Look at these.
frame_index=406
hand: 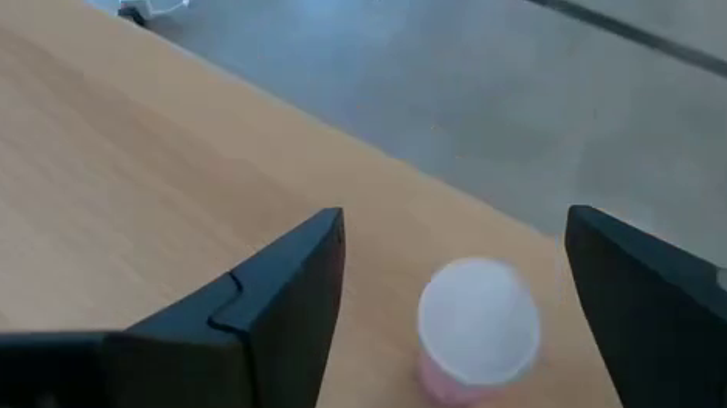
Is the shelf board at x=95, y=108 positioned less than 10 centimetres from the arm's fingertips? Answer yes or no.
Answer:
no
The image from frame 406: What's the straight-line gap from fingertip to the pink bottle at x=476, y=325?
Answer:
2.1 centimetres
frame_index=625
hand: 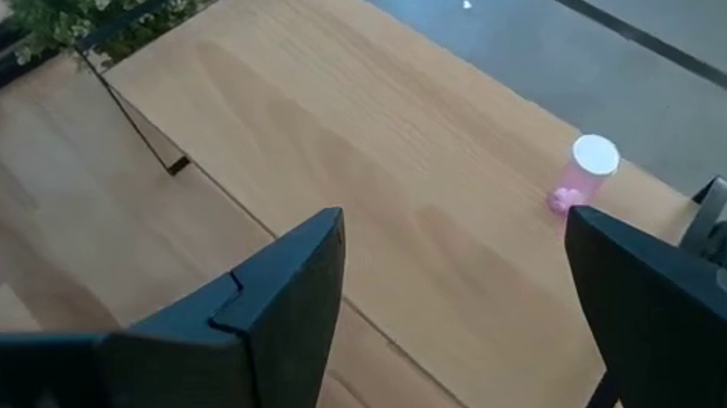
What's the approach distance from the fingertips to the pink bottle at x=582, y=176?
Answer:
16.7 centimetres
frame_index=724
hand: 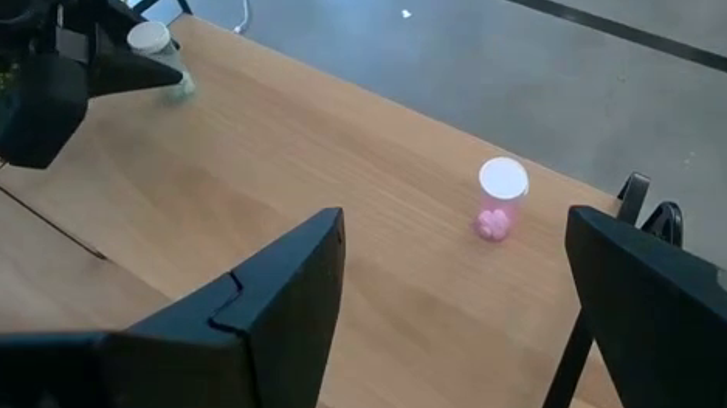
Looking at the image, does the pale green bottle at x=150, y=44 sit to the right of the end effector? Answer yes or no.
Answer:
no
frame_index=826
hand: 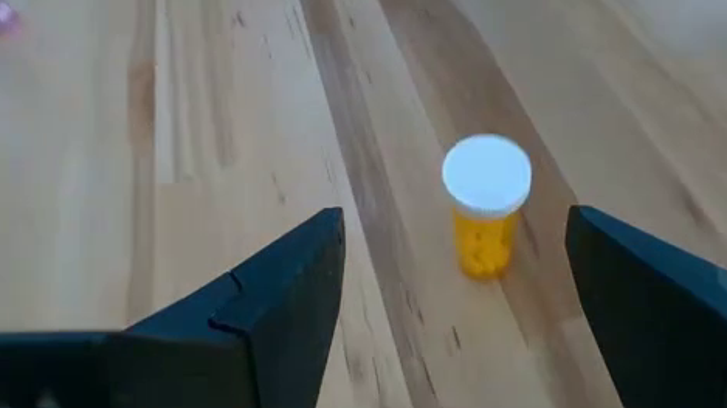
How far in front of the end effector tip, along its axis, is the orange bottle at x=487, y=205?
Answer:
3.0 centimetres
